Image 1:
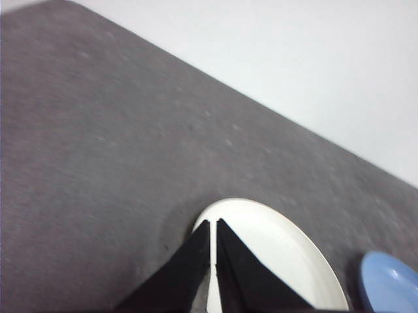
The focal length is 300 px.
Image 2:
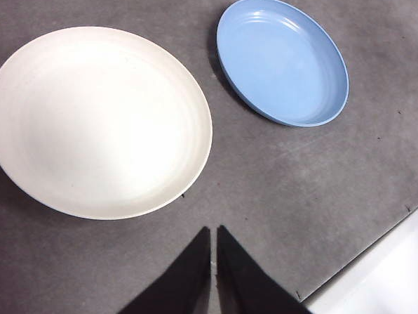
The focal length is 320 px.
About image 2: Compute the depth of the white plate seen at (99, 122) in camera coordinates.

~321 mm

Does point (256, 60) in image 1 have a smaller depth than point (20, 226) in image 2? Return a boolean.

false

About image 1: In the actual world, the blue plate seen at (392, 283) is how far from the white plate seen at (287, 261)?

~212 mm

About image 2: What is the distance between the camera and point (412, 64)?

~575 mm

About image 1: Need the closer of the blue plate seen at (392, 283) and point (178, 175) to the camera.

point (178, 175)

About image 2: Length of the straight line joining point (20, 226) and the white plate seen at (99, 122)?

~116 mm

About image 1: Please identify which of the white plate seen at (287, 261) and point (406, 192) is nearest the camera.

the white plate seen at (287, 261)

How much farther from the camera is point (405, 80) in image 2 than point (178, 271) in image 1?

465 mm

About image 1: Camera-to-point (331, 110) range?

~790 mm

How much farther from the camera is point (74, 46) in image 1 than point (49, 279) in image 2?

241 mm

